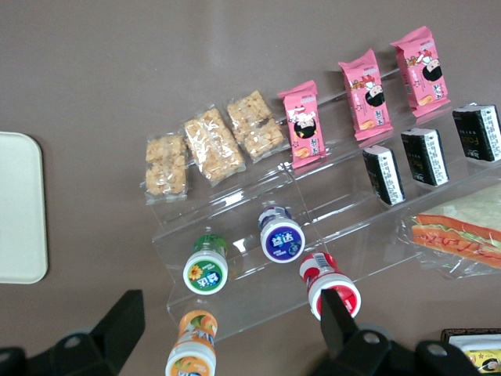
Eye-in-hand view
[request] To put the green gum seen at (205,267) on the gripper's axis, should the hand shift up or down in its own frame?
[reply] down
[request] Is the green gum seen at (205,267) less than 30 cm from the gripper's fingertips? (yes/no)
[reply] yes
